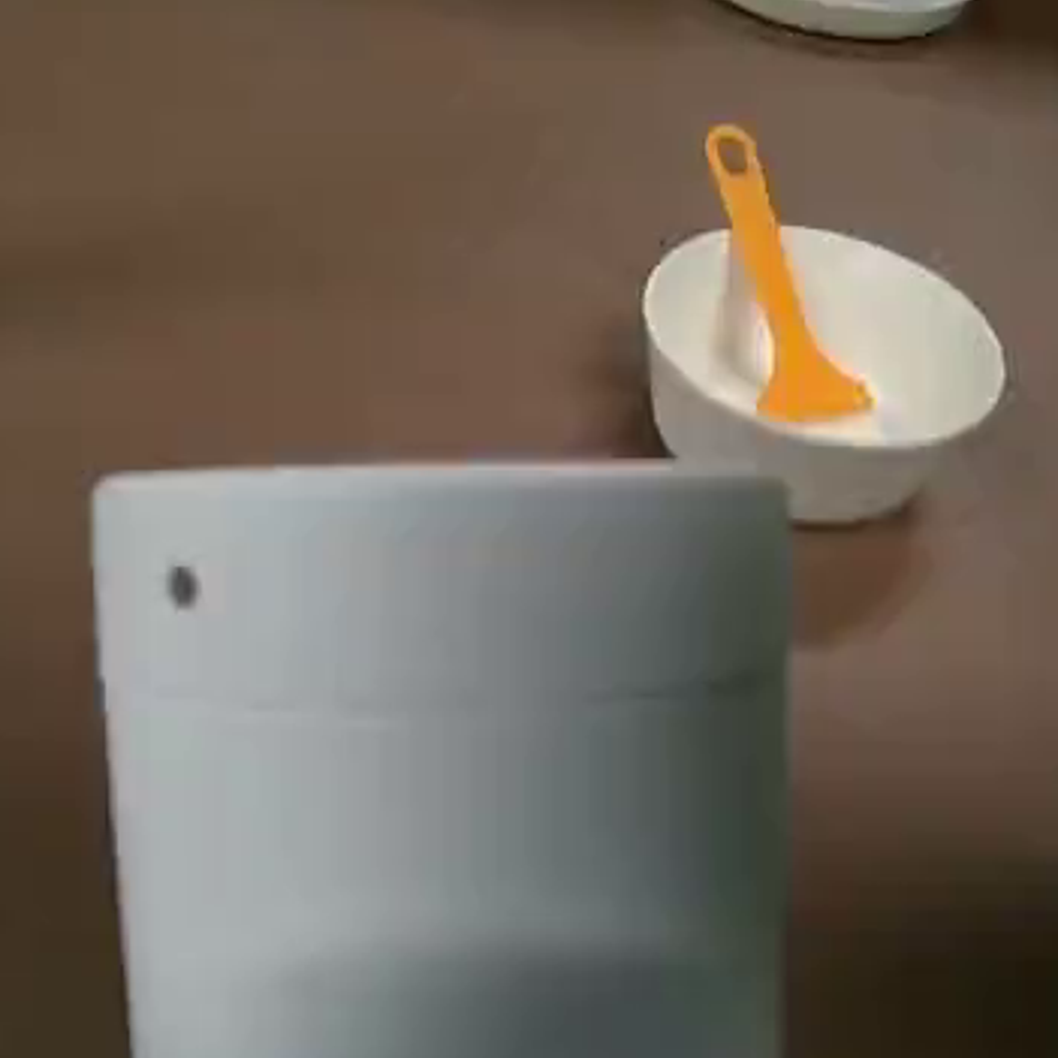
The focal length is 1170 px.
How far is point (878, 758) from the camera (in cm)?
33.0
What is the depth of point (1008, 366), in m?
0.463
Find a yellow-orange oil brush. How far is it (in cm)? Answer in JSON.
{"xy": [800, 351], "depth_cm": 39.6}
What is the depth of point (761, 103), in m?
0.588
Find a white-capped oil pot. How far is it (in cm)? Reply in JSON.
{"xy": [444, 845], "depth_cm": 8.1}
